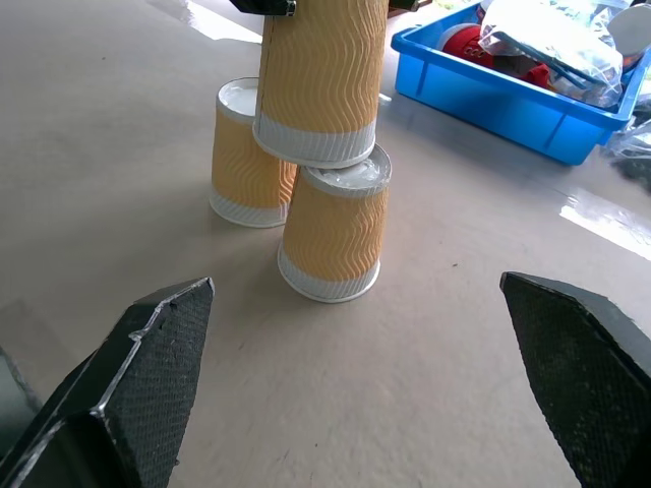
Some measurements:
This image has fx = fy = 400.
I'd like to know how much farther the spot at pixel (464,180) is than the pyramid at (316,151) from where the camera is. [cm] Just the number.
16.1
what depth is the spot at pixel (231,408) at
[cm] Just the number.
21.4
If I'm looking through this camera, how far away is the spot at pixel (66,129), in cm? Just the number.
36.5
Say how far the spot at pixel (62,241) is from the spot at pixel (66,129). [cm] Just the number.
14.5
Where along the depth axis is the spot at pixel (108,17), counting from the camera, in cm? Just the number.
53.4
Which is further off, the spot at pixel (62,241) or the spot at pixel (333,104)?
spot at pixel (62,241)
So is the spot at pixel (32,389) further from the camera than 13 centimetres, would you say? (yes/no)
Yes
